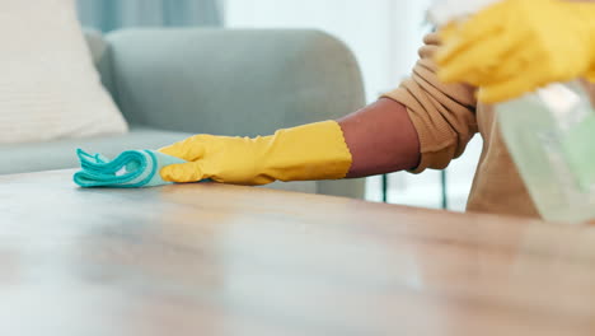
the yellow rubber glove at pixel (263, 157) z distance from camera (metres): 1.838
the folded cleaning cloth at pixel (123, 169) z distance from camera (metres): 1.729
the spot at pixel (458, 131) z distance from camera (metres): 2.025
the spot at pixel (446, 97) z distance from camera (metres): 1.996
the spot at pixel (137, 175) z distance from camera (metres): 1.692
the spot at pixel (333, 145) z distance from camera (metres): 1.906
